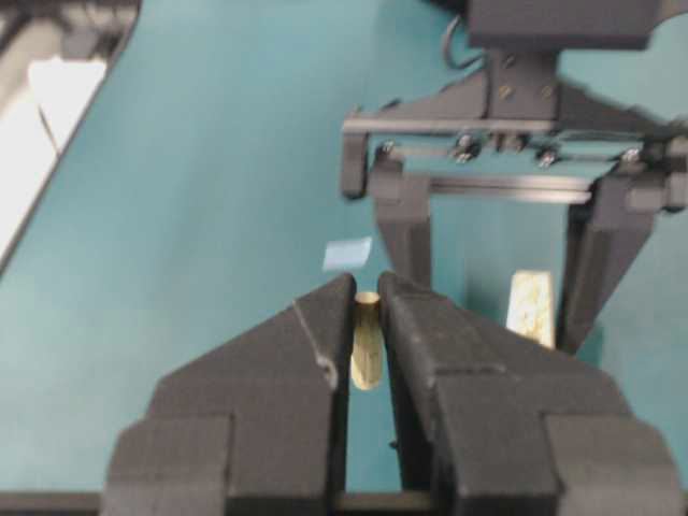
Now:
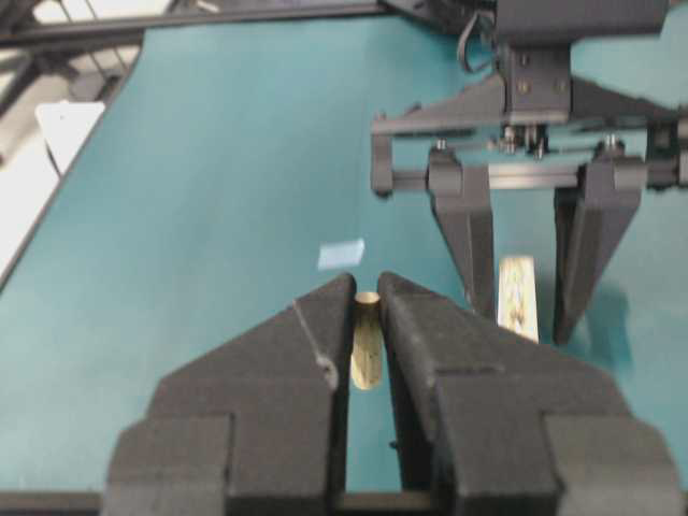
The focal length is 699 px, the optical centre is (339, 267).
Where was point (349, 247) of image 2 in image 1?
[355, 247]
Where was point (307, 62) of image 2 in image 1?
[309, 43]
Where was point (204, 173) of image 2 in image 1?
[203, 163]
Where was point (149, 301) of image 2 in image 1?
[149, 300]
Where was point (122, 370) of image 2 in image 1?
[122, 373]
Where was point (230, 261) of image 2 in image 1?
[232, 259]
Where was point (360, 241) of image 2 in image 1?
[367, 240]
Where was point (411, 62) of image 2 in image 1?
[417, 45]
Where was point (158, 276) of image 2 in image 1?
[157, 274]
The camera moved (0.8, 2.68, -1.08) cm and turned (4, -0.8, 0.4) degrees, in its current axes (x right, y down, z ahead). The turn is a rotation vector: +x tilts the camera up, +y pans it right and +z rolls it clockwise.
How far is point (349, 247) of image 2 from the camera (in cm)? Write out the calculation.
Match in image 1: (355, 247)
Lens distortion: small
Without the rotation = (355, 247) rotated by (-4, 0.8, -0.4) degrees = (365, 296)
Disparity in y = 296 - 247 = 49 px
Pixels from centre = 296 - 267 = 29 px
Depth = (focal length · move down - pixels from centre · move ahead) / disparity = (699 · 2.68 - 29 · (-1.08)) / 49 = (1873.32 - (-31.32)) / 49 = 1904.64 / 49 = 38.9 cm
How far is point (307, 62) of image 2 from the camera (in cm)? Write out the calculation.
Match in image 1: (309, 43)
Lens distortion: small
Without the rotation = (309, 43) rotated by (-4, 0.8, -0.4) degrees = (318, 96)
Disparity in y = 96 - 62 = 34 px
Pixels from centre = 96 - 267 = -171 px
Depth = (focal length · move down - pixels from centre · move ahead) / disparity = (699 · 2.68 - (-171) · (-1.08)) / 34 = (1873.32 - 184.68) / 34 = 1688.64 / 34 = 49.7 cm
